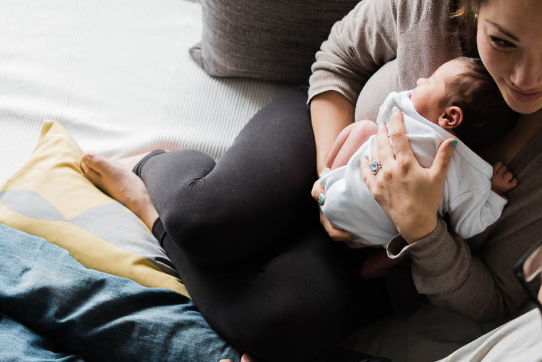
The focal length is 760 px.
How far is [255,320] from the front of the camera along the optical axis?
124 cm

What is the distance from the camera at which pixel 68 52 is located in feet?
5.81

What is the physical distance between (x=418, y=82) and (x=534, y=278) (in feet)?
1.60

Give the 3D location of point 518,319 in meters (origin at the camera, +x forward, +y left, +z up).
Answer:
(1.06, -0.35, -0.20)

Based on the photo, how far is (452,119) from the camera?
1.20m

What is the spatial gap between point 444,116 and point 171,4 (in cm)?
93

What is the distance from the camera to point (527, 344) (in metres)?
1.01

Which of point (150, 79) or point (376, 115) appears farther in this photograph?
point (150, 79)

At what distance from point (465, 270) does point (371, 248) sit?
211 mm

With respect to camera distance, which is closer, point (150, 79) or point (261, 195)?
point (261, 195)

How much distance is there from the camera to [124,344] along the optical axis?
1265mm

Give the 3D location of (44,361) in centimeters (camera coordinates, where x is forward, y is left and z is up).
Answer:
(121, 37, -30)

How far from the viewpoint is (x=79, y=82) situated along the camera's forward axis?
1.73 meters

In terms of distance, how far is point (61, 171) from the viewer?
1526 millimetres

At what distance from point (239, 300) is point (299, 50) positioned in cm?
61

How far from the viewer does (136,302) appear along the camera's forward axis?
130 cm

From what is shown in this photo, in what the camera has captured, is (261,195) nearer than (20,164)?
Yes

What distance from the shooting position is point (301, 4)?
156 centimetres

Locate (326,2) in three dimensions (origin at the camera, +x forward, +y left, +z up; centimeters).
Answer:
(155, -11, 35)

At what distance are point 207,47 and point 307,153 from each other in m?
0.41

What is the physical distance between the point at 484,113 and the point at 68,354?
0.80 m
